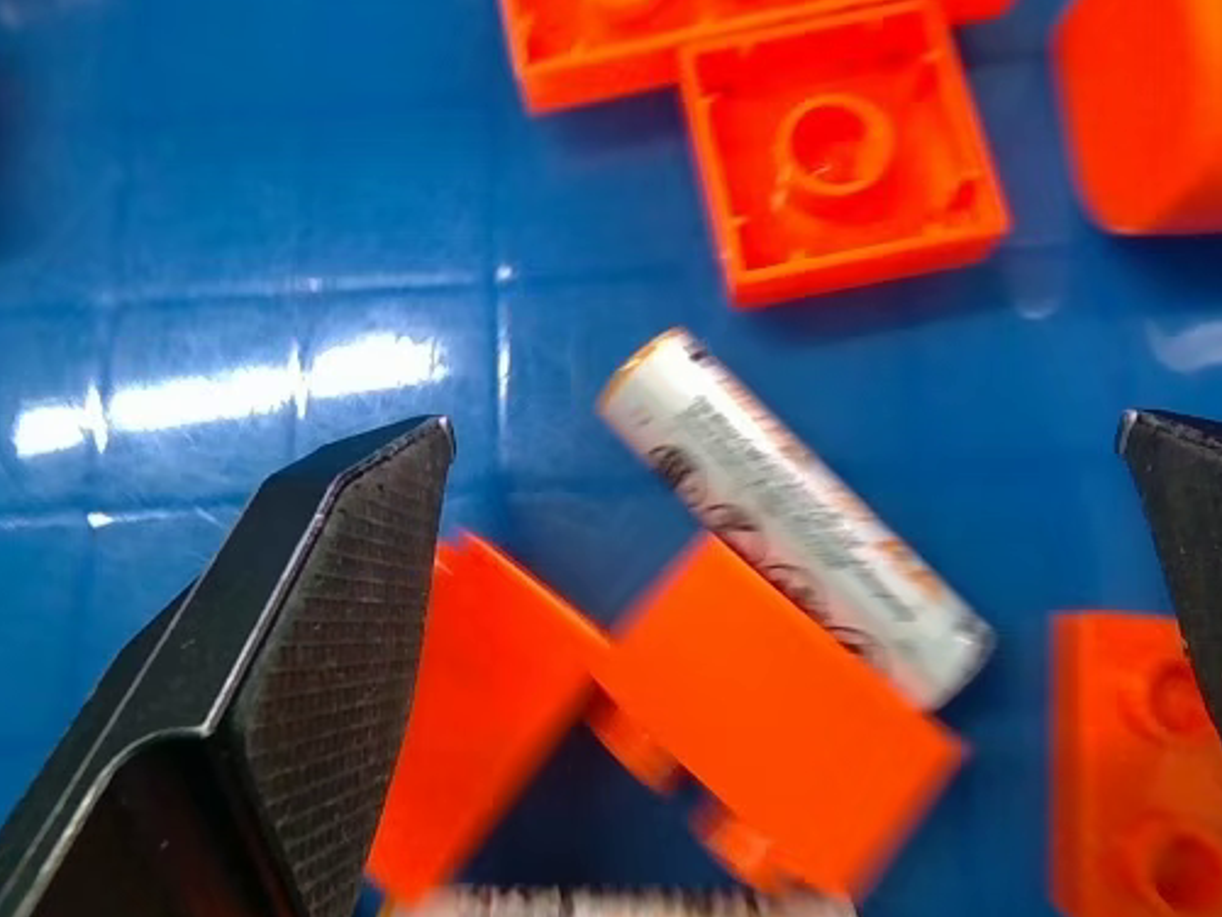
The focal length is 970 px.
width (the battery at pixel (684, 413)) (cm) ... 1.4
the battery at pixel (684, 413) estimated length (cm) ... 5.2
